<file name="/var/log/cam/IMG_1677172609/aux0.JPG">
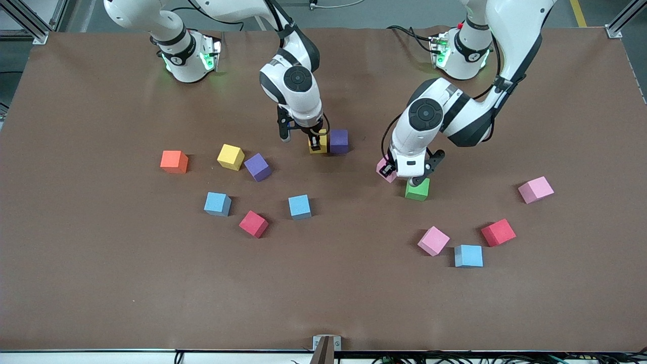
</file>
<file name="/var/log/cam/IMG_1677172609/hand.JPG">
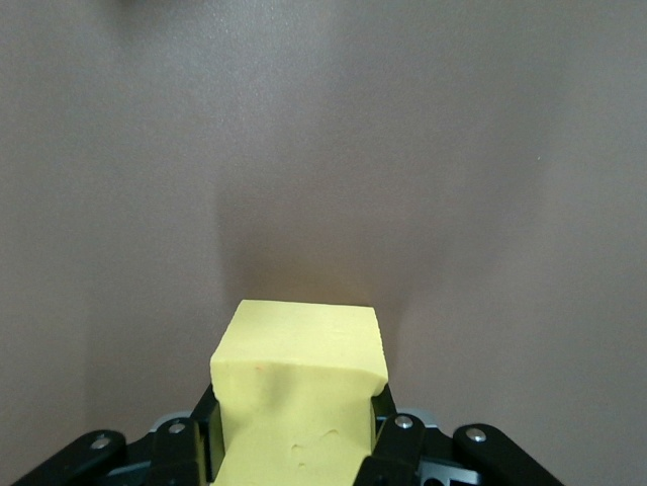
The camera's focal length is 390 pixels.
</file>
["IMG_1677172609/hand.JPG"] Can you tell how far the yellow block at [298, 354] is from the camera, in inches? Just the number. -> 5.0
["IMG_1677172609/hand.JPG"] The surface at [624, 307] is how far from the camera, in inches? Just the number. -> 7.5
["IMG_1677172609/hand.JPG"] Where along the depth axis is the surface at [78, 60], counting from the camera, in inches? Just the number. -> 6.3
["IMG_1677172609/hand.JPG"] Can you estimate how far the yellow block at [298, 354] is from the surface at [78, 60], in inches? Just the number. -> 5.9
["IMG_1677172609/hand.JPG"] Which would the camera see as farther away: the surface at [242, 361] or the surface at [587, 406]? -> surface at [587, 406]
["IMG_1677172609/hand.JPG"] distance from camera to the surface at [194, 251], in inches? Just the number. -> 7.0
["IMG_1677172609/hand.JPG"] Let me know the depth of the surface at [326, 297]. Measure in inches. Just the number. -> 7.3
